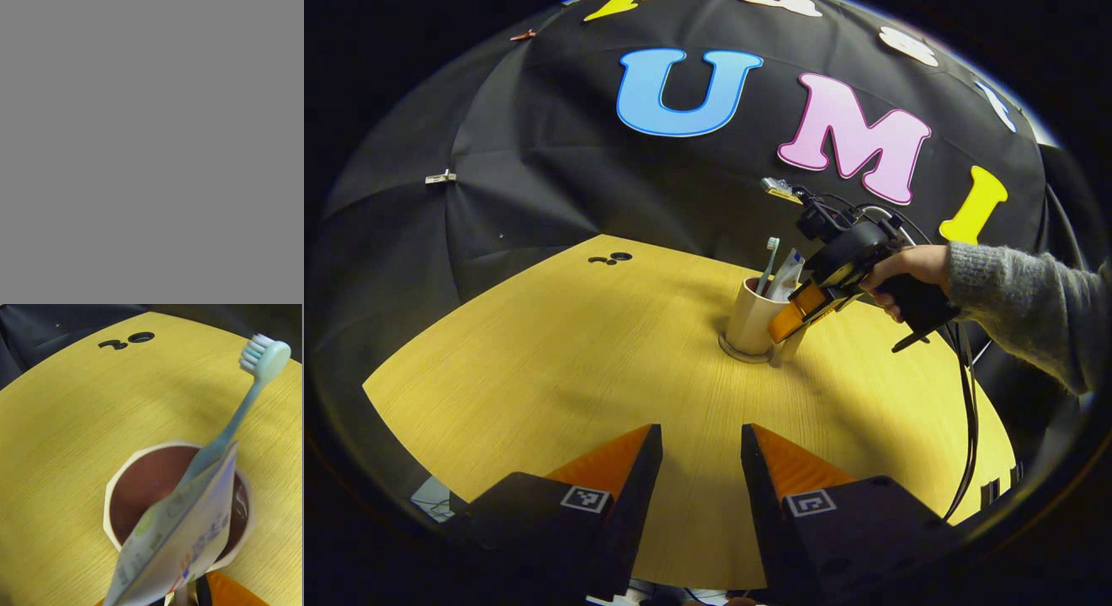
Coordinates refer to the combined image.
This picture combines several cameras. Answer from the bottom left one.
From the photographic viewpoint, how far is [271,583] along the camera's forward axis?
0.514 feet

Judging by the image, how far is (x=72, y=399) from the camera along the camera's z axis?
350mm

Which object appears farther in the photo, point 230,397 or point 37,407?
point 37,407

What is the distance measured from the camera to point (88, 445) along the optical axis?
28.9 centimetres

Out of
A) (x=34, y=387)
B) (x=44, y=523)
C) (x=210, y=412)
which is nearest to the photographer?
(x=44, y=523)

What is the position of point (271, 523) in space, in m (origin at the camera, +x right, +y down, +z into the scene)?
(0.121, 0.078, 0.190)

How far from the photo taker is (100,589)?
188 millimetres

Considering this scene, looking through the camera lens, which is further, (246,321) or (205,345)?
(205,345)

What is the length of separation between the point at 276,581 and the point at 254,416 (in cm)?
22.8

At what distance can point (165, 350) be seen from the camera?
1.251 feet

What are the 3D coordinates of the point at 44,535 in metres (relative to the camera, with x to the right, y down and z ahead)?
(-0.134, 0.107, 0.231)

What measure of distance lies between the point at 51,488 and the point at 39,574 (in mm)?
125

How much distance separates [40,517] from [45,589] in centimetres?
10.3

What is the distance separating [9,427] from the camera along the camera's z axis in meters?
0.351

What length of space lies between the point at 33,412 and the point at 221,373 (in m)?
0.330

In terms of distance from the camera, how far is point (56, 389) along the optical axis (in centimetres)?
37.9

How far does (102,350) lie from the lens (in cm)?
43.0
